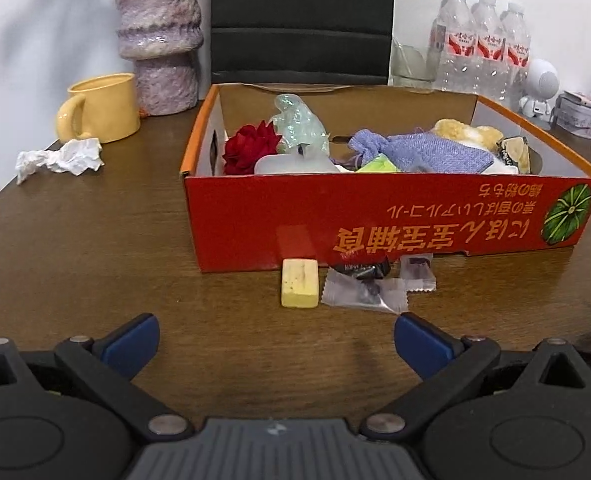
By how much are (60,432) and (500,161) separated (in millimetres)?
346

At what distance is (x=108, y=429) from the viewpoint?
54 millimetres

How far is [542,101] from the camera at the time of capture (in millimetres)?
576

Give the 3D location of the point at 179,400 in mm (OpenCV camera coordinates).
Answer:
(-56, 79, 164)

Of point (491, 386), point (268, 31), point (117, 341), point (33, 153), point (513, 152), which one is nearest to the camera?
point (491, 386)

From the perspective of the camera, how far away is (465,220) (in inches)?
9.17

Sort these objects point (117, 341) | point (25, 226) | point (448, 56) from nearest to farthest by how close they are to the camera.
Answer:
point (117, 341)
point (25, 226)
point (448, 56)

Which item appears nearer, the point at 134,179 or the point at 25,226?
the point at 25,226

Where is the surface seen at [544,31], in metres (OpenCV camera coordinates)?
(0.513, -0.413, 0.537)

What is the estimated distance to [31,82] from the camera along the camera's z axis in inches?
21.68

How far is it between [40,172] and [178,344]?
1.073 ft

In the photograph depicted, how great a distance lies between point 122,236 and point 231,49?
327mm

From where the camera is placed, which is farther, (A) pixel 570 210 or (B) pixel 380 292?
(A) pixel 570 210

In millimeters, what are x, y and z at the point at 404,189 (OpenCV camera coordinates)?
(64, -29, 211)

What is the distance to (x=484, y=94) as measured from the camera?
1.897 feet

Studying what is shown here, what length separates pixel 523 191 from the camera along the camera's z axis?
0.224m

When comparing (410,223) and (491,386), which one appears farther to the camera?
(410,223)

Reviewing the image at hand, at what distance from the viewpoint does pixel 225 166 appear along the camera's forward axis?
0.325m

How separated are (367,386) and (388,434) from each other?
0.124 m

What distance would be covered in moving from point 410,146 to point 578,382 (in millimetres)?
272

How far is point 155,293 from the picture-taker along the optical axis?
223 mm

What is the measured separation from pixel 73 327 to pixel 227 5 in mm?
441

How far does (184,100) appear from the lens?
20.51 inches
